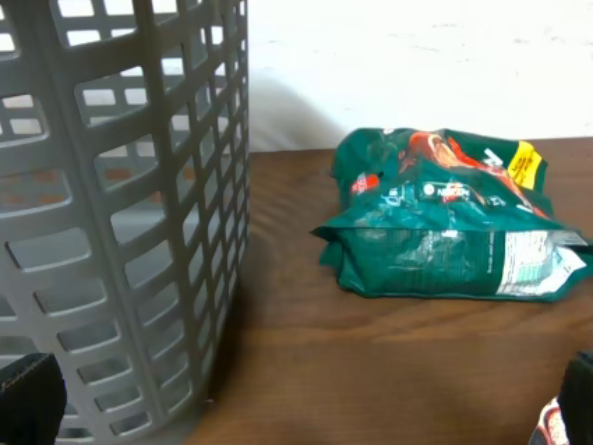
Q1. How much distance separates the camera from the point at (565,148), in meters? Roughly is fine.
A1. 0.58 m

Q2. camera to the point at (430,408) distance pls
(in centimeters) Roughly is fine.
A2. 28 cm

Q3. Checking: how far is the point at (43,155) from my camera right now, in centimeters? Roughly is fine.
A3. 13 cm

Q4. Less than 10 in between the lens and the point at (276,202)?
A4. nope

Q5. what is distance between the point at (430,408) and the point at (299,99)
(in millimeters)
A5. 427 mm

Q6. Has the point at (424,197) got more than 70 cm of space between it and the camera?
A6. nope

